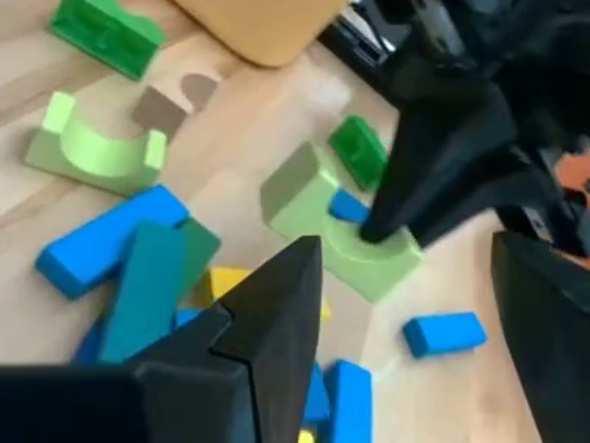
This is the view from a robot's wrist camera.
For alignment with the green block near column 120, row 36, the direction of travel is left.
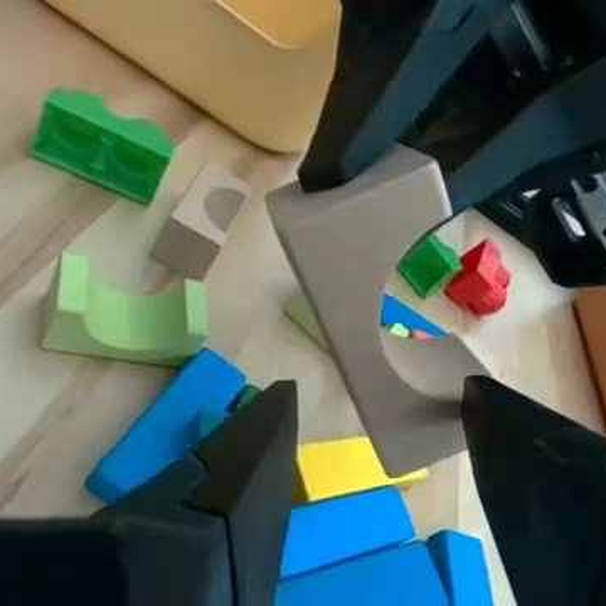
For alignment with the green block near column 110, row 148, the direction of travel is left.
